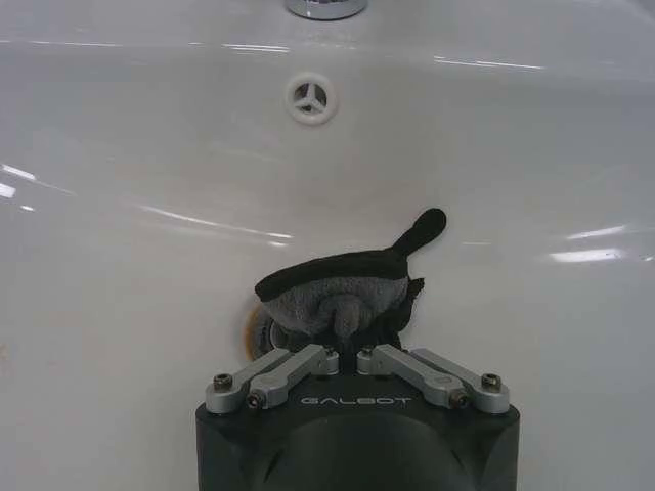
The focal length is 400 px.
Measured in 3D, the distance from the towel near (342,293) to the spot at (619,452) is 16.0 cm.
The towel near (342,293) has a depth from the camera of 19.9 cm.
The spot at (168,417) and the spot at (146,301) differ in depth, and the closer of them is the spot at (168,417).
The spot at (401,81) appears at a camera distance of 21.0 cm.
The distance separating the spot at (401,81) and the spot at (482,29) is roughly 5.4 cm.
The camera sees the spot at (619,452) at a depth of 19.9 cm.
